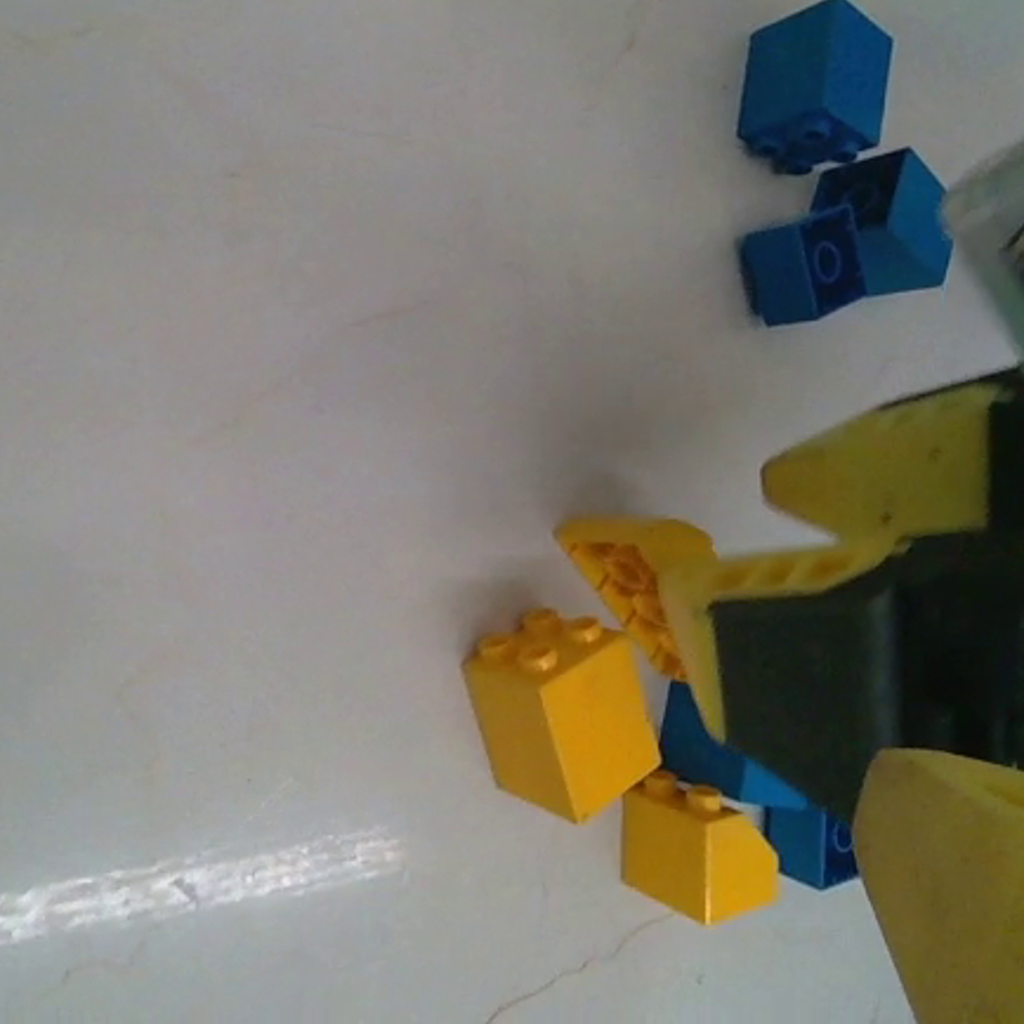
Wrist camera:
Sweeping the gripper from the image's left edge toward its right edge, which object does it meet first, the yellow lego seen at [555, 692] or the blue lego seen at [817, 67]?
Answer:
the yellow lego
Rotating the picture 90 degrees counterclockwise, which would sit farther left, the blue lego seen at [817, 67] or the yellow lego seen at [555, 692]?
Answer:
the blue lego
Suppose something hits the yellow lego seen at [555, 692] on the side next to the blue lego seen at [817, 67]. Does the yellow lego seen at [555, 692] move left or right in the image?
Answer:
left
